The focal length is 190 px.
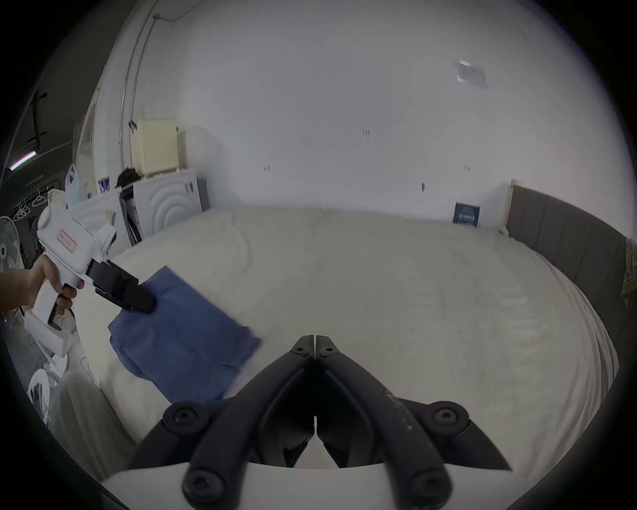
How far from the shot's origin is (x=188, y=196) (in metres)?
1.149

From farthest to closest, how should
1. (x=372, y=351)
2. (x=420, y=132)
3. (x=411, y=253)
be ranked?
1. (x=420, y=132)
2. (x=411, y=253)
3. (x=372, y=351)

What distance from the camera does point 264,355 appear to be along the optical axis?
0.856ft

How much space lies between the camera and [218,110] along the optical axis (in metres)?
1.020

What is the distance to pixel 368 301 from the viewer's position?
1.208 feet

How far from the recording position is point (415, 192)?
0.948 metres

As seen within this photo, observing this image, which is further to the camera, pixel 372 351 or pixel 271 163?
pixel 271 163

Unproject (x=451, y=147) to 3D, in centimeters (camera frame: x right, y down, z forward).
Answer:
(73.8, -60.3, 76.4)

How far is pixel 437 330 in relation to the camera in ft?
0.932

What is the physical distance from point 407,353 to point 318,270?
287mm

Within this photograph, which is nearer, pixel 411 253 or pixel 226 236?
pixel 411 253

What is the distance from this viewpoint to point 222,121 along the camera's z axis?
1059 millimetres

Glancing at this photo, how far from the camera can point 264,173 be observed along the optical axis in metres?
1.164

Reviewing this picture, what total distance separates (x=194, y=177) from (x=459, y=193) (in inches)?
71.44

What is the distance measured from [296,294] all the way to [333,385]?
329mm

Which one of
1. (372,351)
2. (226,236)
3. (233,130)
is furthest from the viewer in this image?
(233,130)

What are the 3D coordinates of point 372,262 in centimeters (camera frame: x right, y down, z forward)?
(14.5, 2.0, 50.0)

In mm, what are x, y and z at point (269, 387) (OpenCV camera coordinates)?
(-19, 50, 59)

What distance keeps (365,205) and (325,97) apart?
0.700 metres

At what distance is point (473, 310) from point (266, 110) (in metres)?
1.417

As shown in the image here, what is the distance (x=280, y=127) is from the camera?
0.991 metres

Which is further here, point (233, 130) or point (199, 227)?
point (233, 130)

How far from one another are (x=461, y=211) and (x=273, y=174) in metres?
1.208
